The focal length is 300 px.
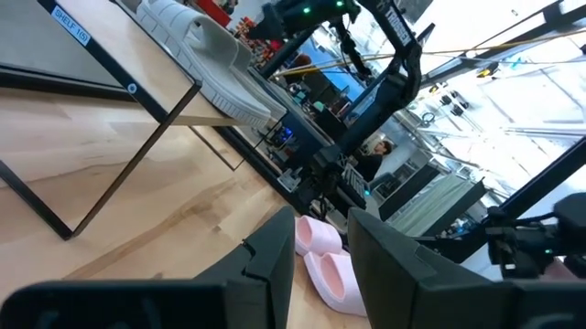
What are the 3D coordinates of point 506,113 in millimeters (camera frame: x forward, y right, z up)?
(3733, 2686, 686)

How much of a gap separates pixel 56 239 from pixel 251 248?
26.7 centimetres

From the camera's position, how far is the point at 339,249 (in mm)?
593

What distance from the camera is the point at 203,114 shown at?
1.037ft

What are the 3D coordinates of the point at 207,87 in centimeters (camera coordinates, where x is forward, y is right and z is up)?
(38.0, -11.3, 10.3)

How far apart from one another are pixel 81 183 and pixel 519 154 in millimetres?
4491

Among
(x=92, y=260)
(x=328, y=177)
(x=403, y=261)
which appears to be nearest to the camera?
(x=403, y=261)

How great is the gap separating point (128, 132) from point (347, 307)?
0.447m

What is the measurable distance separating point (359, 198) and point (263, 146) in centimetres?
40.5

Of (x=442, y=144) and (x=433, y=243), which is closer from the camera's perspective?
(x=433, y=243)

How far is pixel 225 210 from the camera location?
493mm

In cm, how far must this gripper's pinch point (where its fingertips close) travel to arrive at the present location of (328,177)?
65.6

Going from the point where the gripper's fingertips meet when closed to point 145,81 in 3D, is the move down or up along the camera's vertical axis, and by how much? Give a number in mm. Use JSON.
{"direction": "up", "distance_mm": 92}

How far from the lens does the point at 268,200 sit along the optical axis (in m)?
0.663

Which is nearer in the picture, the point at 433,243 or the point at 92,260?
the point at 92,260

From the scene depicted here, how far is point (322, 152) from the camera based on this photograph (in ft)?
2.458

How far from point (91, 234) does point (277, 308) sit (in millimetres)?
284

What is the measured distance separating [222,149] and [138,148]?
0.860 ft

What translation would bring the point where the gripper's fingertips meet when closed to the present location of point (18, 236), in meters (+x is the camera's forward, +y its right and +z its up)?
(0.123, -0.230, -0.035)

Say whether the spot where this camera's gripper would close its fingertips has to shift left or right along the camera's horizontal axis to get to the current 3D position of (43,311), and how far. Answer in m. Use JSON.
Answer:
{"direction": "left", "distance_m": 0.041}

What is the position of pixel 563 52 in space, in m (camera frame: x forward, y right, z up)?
(3.056, 2.788, 1.200)

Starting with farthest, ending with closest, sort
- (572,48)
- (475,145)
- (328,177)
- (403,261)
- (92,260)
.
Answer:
(475,145) > (572,48) > (328,177) > (92,260) > (403,261)

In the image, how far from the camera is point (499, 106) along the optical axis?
12.351 feet

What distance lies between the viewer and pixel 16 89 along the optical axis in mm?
355

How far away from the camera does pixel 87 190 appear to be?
0.317 meters

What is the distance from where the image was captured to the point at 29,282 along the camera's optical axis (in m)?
0.214
